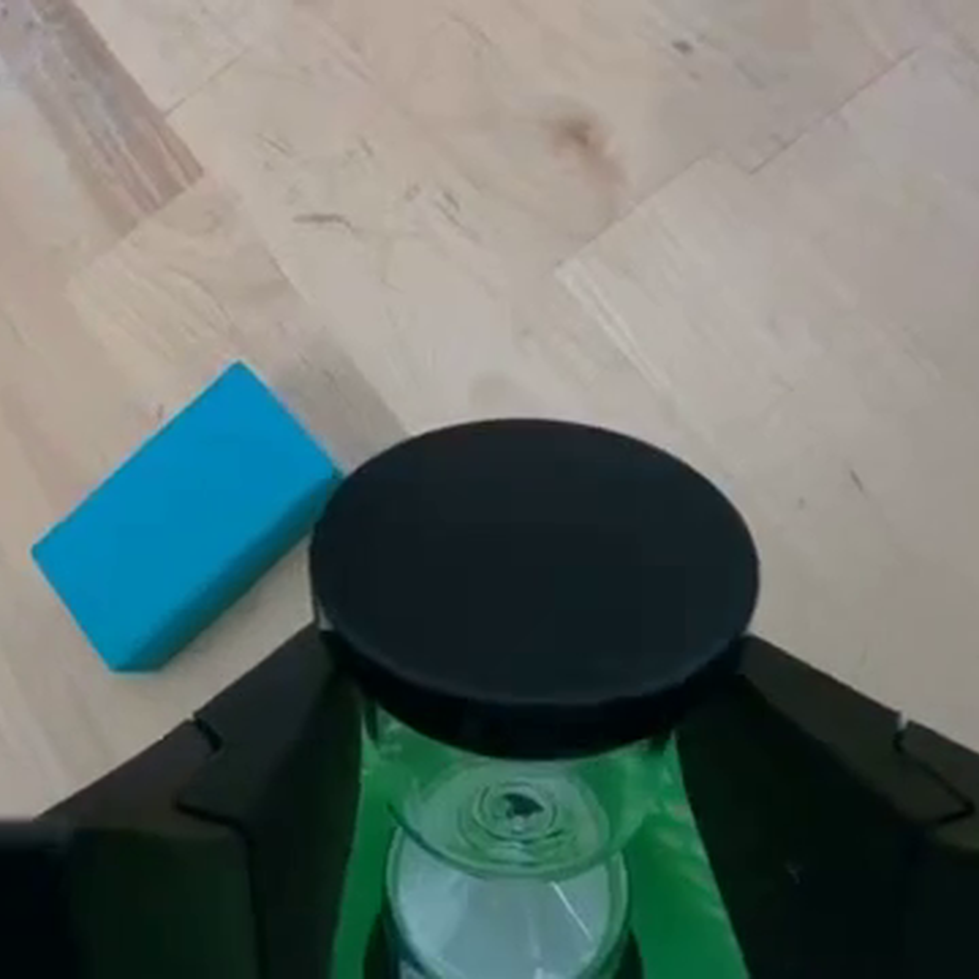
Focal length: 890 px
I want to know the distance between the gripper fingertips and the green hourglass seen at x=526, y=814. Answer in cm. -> Approximately 2.6 centimetres.
